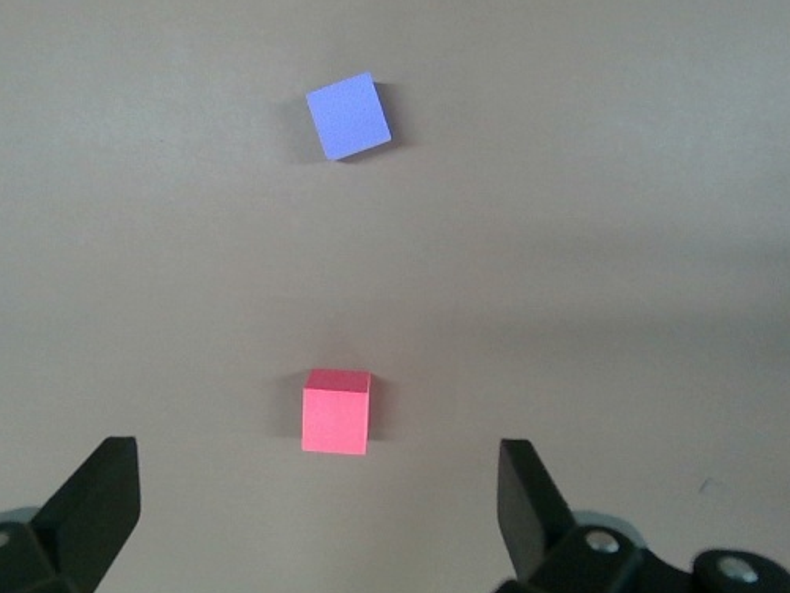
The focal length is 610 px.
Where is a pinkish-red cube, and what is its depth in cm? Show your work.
Pixel: (336, 395)
Edge pixels: (333, 451), (337, 371)
Span in the image = √((337 - 333)² + (451 - 371)²) = 80 px
Real span ≈ 7.6 cm
Distance from the camera = focal length · real span / span in the image = 610 · 7.6 / 80 = 58.0 cm
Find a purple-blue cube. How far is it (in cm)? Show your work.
Pixel: (346, 109)
Edge pixels: (337, 82), (360, 150)
Span in the image = √((360 - 337)² + (150 - 82)²) = 72 px
Real span ≈ 6.3 cm
Distance from the camera = focal length · real span / span in the image = 610 · 6.3 / 72 = 53.4 cm
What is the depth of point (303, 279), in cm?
61.8
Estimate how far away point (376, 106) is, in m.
0.54
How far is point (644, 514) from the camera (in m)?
0.63
